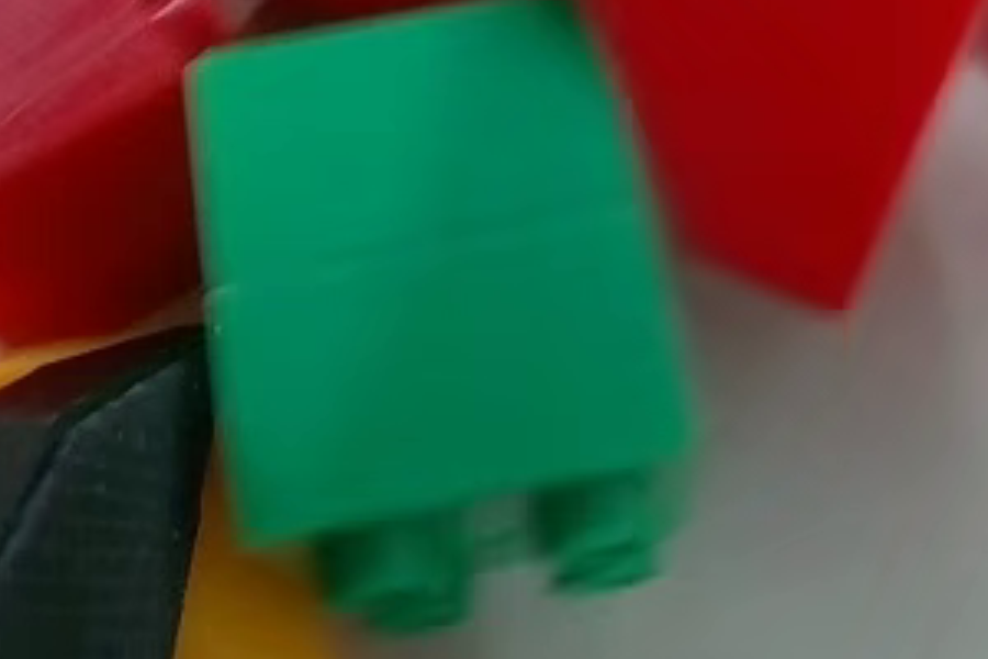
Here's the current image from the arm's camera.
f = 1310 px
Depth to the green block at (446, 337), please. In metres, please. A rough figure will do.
I'd estimate 0.09 metres.
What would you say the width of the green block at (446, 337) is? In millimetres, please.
32 millimetres wide.
